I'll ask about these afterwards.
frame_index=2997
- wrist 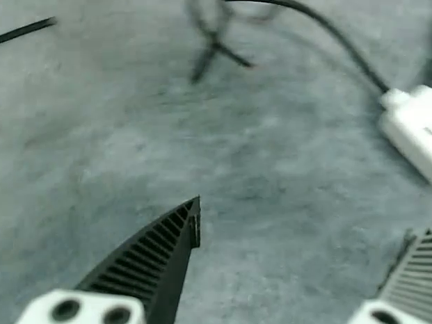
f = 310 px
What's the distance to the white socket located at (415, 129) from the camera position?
0.161 meters
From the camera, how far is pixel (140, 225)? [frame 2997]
0.191 meters
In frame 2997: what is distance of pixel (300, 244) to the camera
0.173 meters
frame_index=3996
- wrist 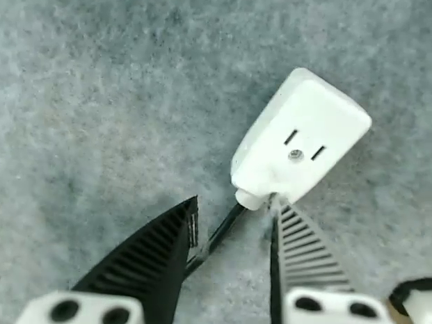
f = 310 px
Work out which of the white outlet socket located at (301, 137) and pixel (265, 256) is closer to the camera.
the white outlet socket located at (301, 137)
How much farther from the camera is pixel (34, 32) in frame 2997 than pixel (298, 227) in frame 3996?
0.137 meters
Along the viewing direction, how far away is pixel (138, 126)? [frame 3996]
0.136 meters
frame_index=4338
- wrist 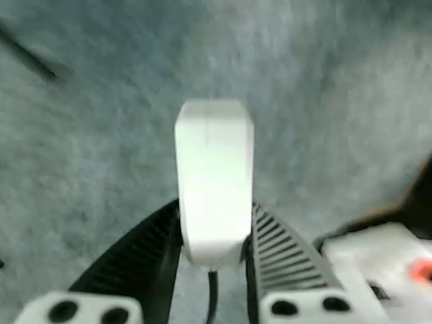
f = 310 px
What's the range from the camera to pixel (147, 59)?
0.162 meters
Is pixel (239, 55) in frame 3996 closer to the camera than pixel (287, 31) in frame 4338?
yes
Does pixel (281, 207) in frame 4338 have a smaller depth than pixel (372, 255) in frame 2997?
no
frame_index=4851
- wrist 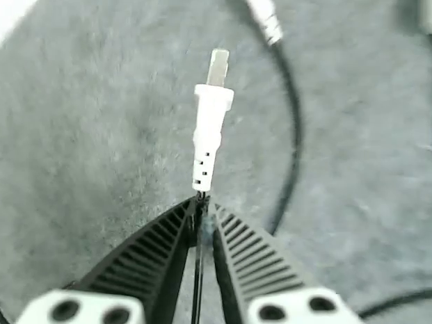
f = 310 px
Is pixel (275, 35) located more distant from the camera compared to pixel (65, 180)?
no
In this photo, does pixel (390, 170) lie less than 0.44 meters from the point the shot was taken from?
yes
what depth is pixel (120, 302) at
0.073 meters
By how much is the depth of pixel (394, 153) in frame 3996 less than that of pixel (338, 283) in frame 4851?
0.067 meters
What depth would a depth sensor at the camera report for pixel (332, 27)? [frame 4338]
0.158 meters
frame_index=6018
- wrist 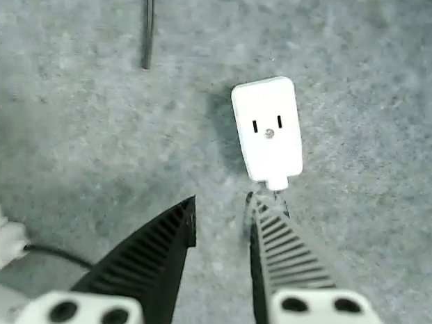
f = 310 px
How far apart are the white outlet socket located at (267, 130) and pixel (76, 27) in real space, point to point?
0.115 meters
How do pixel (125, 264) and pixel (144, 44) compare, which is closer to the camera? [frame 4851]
pixel (125, 264)
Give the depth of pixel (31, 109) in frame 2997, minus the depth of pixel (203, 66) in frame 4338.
0.062 meters
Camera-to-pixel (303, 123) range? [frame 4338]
0.181 meters
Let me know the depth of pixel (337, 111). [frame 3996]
0.106 meters
